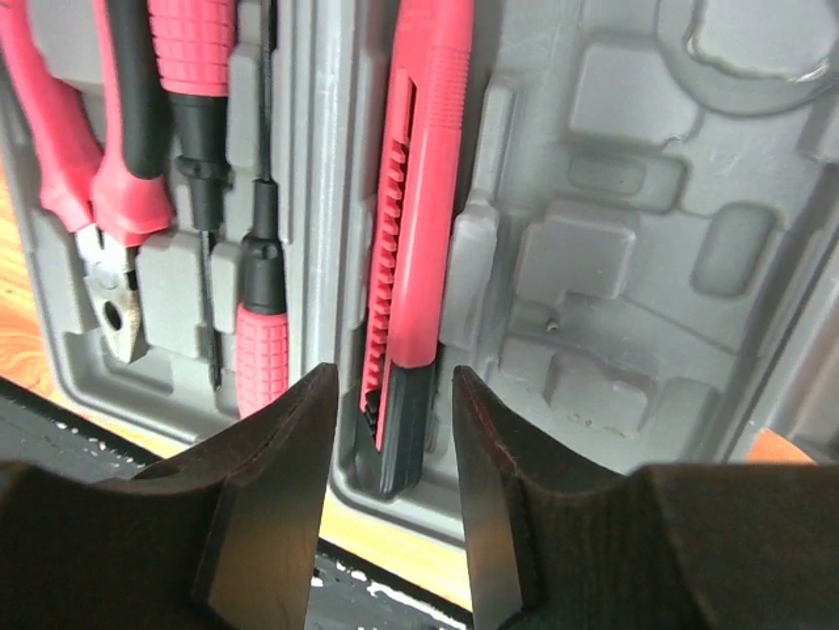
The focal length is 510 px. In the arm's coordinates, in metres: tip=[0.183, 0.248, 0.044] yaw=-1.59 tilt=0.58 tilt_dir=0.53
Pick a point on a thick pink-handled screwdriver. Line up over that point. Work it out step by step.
Thick pink-handled screwdriver: pixel (193, 32)
Going straight down, the gripper lands at: (403, 366)
Offset right in the image ≈ -0.059 m
Offset up in the image ≈ 0.092 m
Image right, in the arm's axes = (cos(yaw), sin(yaw)) = (cos(-1.59), sin(-1.59)) = (-0.019, -1.000)
Image up, in the arm's axes = (-sin(yaw), cos(yaw)) = (1.000, -0.019)
Move = offset right × image right + offset up × image up = -0.059 × (-0.019, -1.000) + 0.092 × (1.000, -0.019) = (0.093, 0.057) m
Goal = tip + move = (0.183, 0.248) + (0.093, 0.057) = (0.276, 0.305) m
Distance to move = √(0.093² + 0.057²) = 0.109 m
Already lined up (within 0.02 m)? 0.109 ≥ 0.02, so no
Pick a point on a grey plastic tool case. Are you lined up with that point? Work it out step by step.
Grey plastic tool case: pixel (643, 294)
Going straight down, the gripper lands at: (403, 366)
Offset right in the image ≈ 0.065 m
Offset up in the image ≈ 0.027 m
Image right, in the arm's axes = (cos(yaw), sin(yaw)) = (cos(-1.59), sin(-1.59)) = (-0.019, -1.000)
Image up, in the arm's axes = (-sin(yaw), cos(yaw)) = (1.000, -0.019)
Move = offset right × image right + offset up × image up = 0.065 × (-0.019, -1.000) + 0.027 × (1.000, -0.019) = (0.026, -0.066) m
Goal = tip + move = (0.183, 0.248) + (0.026, -0.066) = (0.209, 0.182) m
Distance to move = √(0.026² + (-0.066)²) = 0.071 m
Lined up (within 0.02 m)? 0.071 ≥ 0.02, so no
